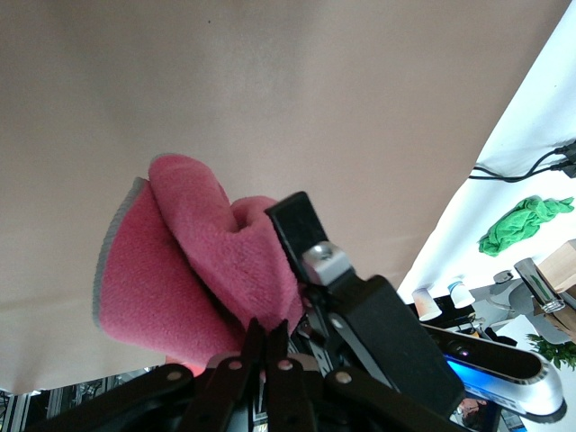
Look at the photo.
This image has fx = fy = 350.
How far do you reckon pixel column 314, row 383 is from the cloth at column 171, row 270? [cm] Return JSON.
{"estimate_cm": 8.7}
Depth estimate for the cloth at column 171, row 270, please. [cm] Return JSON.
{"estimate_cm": 16.6}
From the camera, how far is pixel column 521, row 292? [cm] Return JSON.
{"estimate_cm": 125.2}
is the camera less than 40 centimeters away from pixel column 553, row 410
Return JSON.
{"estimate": true}
